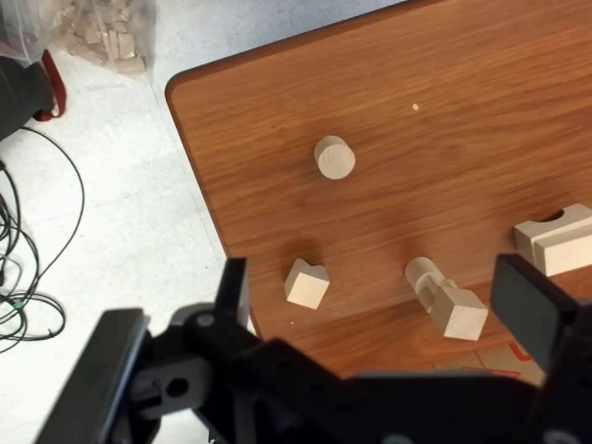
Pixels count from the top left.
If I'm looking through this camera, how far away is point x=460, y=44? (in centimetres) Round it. Close to 35 cm.
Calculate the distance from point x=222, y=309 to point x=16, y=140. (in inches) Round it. Roughly 45 in in a straight line.
